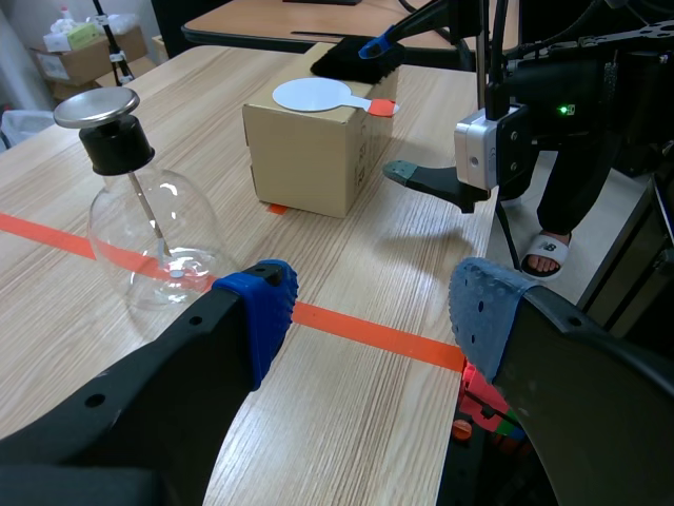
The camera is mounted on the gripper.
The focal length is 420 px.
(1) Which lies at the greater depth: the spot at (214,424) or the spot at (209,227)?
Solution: The spot at (209,227)
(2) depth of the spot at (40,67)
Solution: Around 214 cm
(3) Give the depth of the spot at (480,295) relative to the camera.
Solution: Around 12 cm
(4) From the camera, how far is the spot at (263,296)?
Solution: Around 12 cm
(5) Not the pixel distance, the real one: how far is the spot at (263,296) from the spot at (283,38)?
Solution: Around 75 cm
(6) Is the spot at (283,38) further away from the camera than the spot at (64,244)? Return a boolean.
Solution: True
